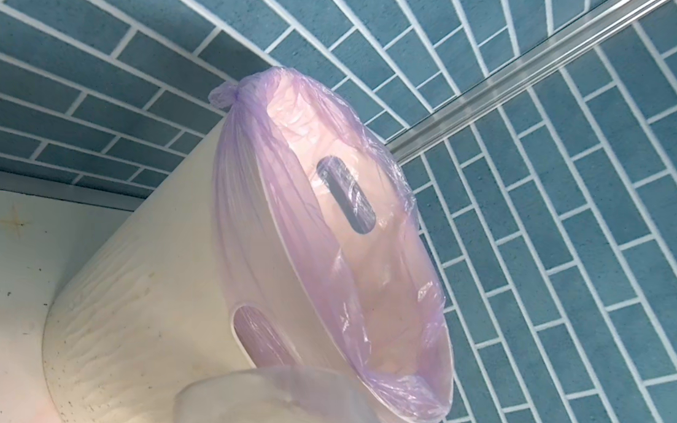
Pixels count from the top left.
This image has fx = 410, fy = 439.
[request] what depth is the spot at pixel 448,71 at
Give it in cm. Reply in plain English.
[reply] The spot at pixel 448,71 lies at roughly 61.4 cm from the camera.
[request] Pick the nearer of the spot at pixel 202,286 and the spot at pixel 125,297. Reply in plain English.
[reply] Looking at the spot at pixel 202,286 and the spot at pixel 125,297, what sits nearer the lens is the spot at pixel 202,286.
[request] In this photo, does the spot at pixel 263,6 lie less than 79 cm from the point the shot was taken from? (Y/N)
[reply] Y
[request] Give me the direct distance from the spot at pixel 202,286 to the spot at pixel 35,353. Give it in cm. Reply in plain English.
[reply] Measured in 3D, the distance from the spot at pixel 202,286 to the spot at pixel 35,353 is 24.4 cm.
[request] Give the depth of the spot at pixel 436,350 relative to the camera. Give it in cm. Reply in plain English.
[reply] The distance from the camera to the spot at pixel 436,350 is 36.3 cm.
